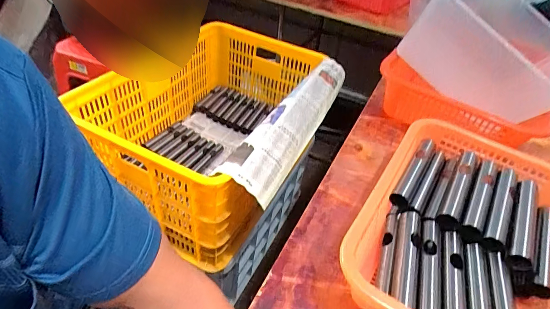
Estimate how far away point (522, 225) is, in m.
0.42
